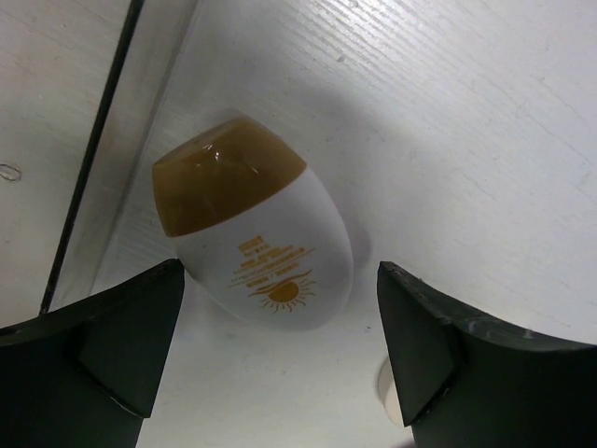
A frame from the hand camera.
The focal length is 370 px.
Q1. Judging from the image, how far is the spot at (339, 296) from the spot at (539, 93), in meters?
A1. ~0.107 m

Q2. What is the distance between the camera and the spot at (272, 267), in meters?
A2. ~0.133 m

Q3. How far is the spot at (196, 175) away from the spot at (213, 294), in meters?
A3. ~0.052 m

Q4. Depth check: is the spot at (307, 294) in front of the spot at (196, 175) from the camera's point of view?
A4. No

Q5. Need depth of the spot at (213, 294) from the camera. I need it in meters.
A5. ~0.145 m

Q6. Find the distance between the spot at (539, 93) and the camera. I need it in meters.
A6. ~0.132 m

Q7. From the camera's viewpoint, is the spot at (339, 296) closer in than the spot at (422, 76)?
A7. No

